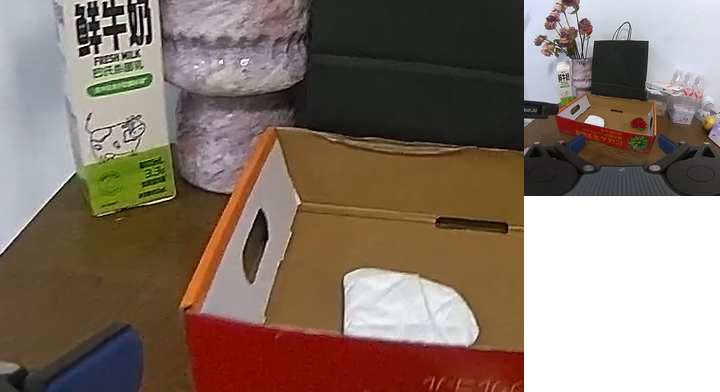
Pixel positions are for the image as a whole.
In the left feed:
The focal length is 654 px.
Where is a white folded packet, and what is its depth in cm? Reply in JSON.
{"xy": [410, 303], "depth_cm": 39.6}
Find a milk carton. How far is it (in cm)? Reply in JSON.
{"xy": [110, 62], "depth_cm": 44.6}
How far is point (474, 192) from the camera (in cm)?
49.6
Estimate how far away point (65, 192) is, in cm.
52.0
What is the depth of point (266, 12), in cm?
46.2
